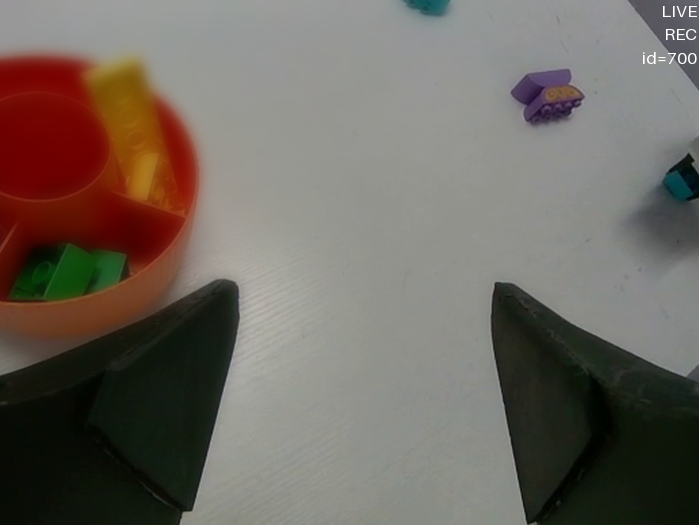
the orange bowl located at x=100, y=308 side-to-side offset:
Left by 6 inches.
